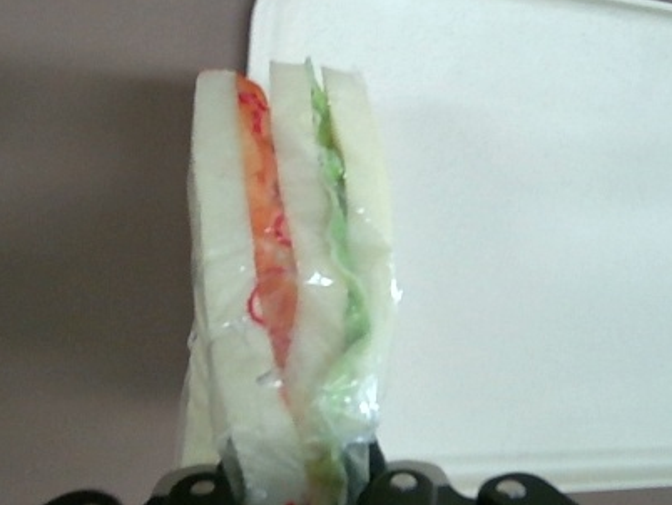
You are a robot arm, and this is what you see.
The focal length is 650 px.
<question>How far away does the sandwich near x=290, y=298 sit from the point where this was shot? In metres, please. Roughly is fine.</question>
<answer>0.13 m or so.</answer>
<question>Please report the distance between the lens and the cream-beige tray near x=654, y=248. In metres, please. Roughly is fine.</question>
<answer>It's roughly 0.33 m from the lens.</answer>
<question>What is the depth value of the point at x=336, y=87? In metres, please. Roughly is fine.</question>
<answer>The camera is 0.16 m from the point at x=336, y=87.</answer>
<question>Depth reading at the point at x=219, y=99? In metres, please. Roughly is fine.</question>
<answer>Roughly 0.16 m from the viewpoint.</answer>
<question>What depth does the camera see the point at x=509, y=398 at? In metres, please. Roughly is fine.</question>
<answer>0.35 m, roughly.</answer>
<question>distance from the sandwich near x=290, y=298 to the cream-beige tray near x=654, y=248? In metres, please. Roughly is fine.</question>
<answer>Roughly 0.27 m in a straight line.</answer>
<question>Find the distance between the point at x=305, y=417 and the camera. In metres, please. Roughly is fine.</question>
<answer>It's about 0.12 m away.</answer>
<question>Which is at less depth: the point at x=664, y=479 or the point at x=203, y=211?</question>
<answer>The point at x=203, y=211, it seems.</answer>
